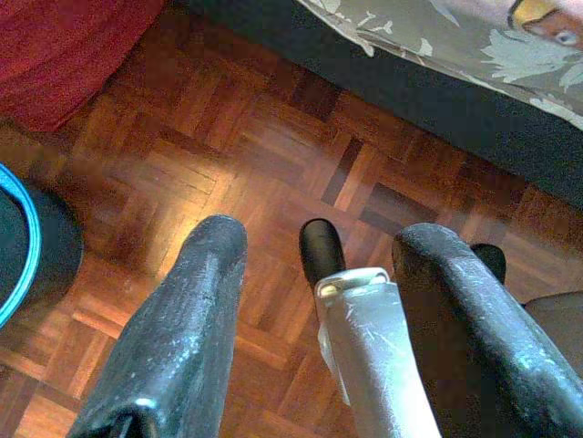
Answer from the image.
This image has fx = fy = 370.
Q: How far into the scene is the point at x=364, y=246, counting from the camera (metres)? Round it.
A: approx. 0.67 metres
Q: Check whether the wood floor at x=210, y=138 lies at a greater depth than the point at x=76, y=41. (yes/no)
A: yes
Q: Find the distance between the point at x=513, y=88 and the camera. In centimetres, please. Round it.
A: approx. 38 centimetres
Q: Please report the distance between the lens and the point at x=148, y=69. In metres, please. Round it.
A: approx. 0.66 metres
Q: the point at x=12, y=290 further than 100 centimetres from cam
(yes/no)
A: no
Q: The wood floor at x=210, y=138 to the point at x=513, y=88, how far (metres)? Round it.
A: approx. 0.48 metres
